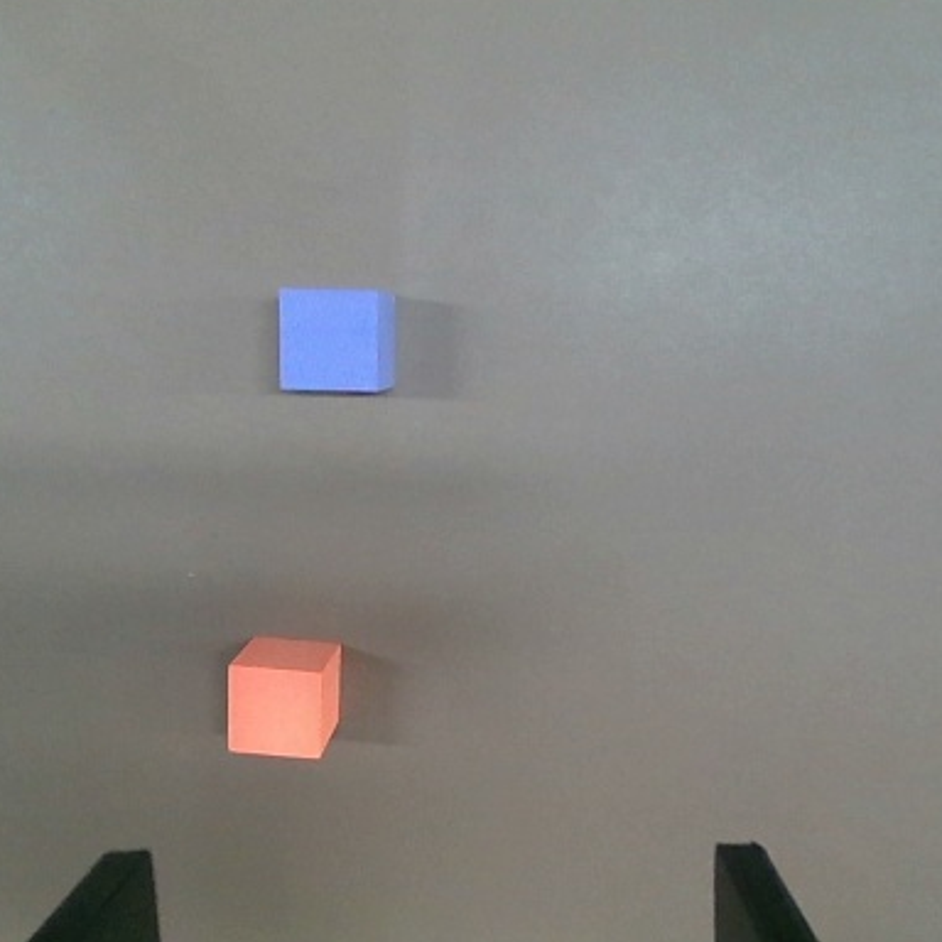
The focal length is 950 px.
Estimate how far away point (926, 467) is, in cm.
61.6
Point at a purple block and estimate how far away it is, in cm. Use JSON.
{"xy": [334, 339], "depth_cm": 56.1}
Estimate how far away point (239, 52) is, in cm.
59.5
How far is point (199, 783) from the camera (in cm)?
69.7
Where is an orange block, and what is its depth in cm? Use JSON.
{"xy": [285, 700], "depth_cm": 61.5}
